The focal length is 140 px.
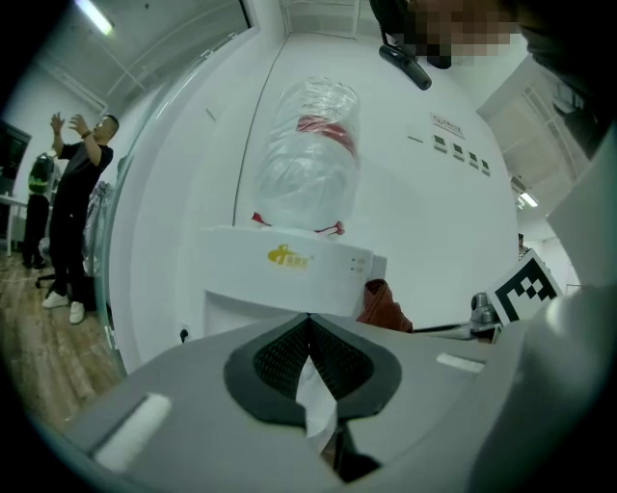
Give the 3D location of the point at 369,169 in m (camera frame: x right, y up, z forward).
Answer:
(0.239, 0.284, 0.497)

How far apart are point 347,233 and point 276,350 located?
45.0 centimetres

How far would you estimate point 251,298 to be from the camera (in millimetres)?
189

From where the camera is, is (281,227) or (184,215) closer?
(281,227)

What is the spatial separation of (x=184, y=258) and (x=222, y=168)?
0.411 meters

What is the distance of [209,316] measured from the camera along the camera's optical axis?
0.655ft

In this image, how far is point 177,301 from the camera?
498mm

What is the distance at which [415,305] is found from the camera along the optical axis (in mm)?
445

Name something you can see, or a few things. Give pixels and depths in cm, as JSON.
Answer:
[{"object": "upturned bottle", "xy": [308, 159], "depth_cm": 24.2}]

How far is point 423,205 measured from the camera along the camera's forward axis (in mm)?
474

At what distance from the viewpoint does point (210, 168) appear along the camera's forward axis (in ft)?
1.734

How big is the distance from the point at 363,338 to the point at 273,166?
0.974ft

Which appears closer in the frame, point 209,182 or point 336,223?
point 336,223

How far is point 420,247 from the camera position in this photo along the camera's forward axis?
462 mm

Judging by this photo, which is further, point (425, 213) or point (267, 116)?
point (267, 116)

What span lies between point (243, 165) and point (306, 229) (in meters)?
0.458

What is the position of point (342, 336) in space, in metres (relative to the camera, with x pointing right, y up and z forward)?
(0.020, -0.052, 0.072)

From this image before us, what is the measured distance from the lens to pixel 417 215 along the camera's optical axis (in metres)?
0.473
